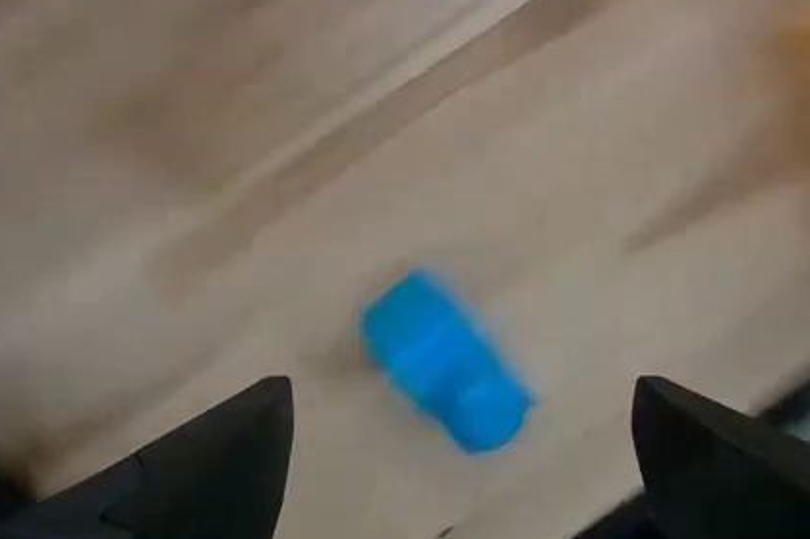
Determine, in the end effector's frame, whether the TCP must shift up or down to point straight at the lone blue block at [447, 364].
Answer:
Move the gripper down.
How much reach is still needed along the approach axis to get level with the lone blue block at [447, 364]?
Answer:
Close to 94 millimeters.
